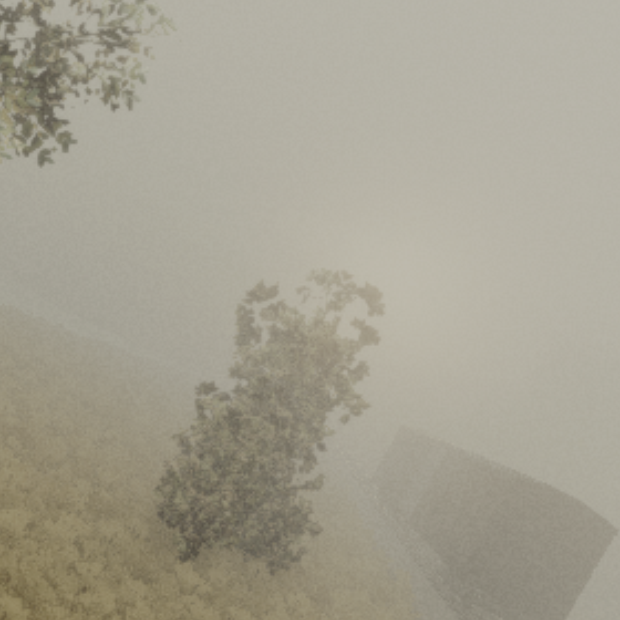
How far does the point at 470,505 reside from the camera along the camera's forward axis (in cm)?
2541

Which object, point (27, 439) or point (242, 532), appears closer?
point (27, 439)

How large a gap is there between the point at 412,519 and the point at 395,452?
30.6 ft

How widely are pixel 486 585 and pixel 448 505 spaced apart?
4.57 m

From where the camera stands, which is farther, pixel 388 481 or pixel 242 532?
pixel 388 481

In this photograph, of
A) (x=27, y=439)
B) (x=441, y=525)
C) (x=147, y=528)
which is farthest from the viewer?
(x=441, y=525)

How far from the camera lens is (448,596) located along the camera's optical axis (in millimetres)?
25580

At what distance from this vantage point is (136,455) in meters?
21.6

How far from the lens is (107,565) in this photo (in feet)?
41.6

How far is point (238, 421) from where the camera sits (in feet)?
48.6

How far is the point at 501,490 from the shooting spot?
2376cm

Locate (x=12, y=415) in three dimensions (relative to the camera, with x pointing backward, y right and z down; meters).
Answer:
(-18.87, -8.51, 3.04)

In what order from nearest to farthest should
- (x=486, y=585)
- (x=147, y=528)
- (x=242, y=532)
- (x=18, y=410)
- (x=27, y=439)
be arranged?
1. (x=147, y=528)
2. (x=27, y=439)
3. (x=242, y=532)
4. (x=18, y=410)
5. (x=486, y=585)

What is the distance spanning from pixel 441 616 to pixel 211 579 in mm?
10905

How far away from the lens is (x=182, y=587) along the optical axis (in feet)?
43.5

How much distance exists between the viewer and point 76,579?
36.3 feet

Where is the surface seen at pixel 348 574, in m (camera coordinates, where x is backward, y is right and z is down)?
(-21.67, 1.08, 8.20)

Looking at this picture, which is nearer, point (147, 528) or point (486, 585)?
point (147, 528)
